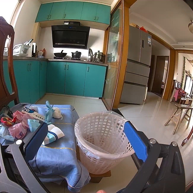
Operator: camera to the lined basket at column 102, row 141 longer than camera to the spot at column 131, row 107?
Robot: No
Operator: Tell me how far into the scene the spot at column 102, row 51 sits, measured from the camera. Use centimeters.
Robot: 217.2
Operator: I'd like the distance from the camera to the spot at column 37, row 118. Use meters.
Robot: 0.324
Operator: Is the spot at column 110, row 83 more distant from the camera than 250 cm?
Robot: No
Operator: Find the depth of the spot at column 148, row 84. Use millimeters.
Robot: 3920
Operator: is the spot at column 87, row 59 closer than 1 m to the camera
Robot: No
